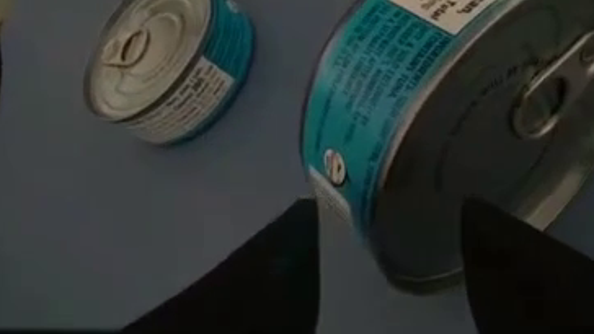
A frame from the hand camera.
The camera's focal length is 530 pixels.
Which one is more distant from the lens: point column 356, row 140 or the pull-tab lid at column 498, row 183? The pull-tab lid at column 498, row 183
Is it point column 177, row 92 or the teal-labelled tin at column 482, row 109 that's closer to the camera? The teal-labelled tin at column 482, row 109
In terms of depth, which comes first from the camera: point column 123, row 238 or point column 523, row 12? Point column 523, row 12
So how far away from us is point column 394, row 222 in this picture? 0.110 m
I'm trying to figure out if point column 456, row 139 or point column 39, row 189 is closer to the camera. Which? Point column 456, row 139
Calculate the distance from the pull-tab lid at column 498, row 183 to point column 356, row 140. 0.043 m
